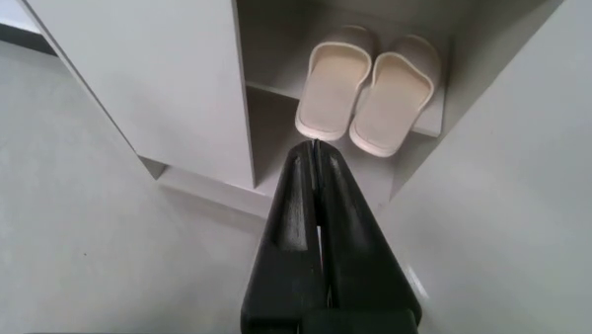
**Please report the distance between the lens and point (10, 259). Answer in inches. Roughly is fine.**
~29 in

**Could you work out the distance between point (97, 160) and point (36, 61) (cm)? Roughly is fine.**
~42 cm

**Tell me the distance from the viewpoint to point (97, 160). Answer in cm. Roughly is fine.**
~88 cm

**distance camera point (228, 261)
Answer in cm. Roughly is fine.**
~75 cm

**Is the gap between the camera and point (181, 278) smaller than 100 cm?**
yes

